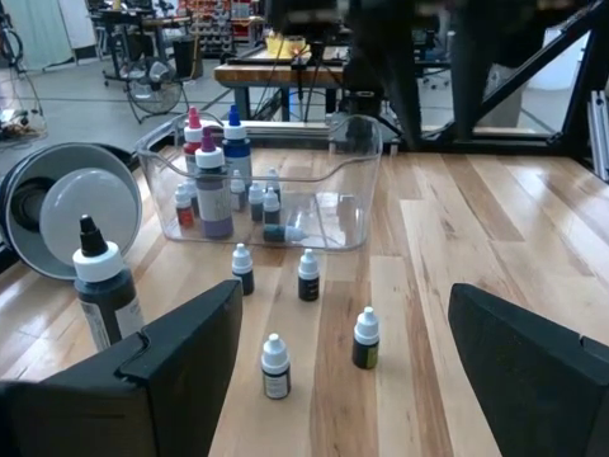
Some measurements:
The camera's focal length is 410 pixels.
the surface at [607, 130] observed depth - 63 centimetres.
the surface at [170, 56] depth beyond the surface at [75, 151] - 437 centimetres.
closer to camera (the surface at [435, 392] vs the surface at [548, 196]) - The surface at [435, 392].
